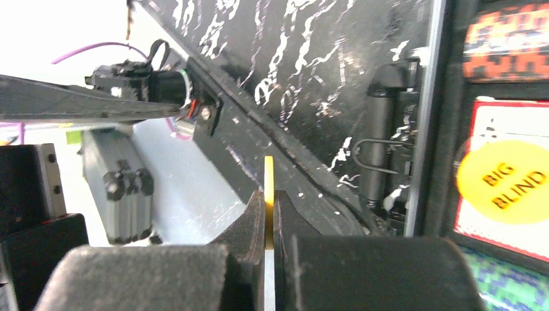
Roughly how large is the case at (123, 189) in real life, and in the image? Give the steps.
Actual size ≈ 31.3 cm
Opposite edges: (100, 130), (142, 238)
Apparent size = sqrt((142 - 100)^2 + (238 - 130)^2) = 116 px
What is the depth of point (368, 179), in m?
0.24
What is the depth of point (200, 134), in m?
0.49
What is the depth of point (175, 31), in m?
0.49
